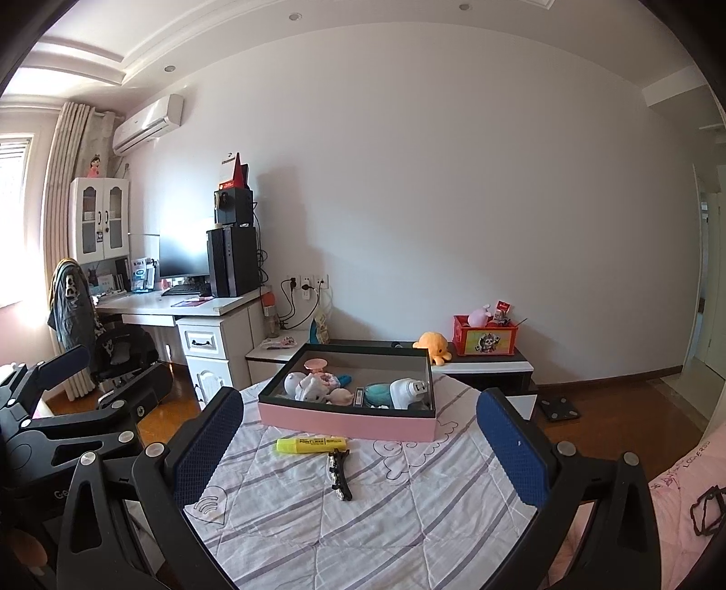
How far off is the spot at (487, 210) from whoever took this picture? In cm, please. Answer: 140.5 cm from the camera.
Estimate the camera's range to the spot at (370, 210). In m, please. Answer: The camera is 1.503 m from the spot at (370, 210).
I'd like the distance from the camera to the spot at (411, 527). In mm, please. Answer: 237 mm, roughly.
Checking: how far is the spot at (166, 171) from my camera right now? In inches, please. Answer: 63.7 in or so.
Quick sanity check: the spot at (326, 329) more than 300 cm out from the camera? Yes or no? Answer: No
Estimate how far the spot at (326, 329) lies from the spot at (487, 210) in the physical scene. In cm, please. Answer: About 115.2 cm, straight-line.
